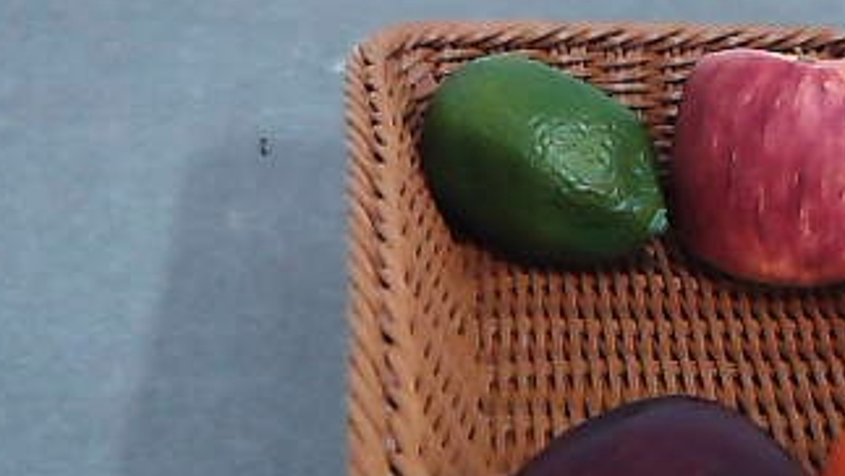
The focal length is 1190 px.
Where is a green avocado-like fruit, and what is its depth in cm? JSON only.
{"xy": [537, 160], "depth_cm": 34.8}
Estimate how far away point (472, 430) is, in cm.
29.5
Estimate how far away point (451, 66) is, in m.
0.401
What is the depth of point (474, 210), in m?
0.368
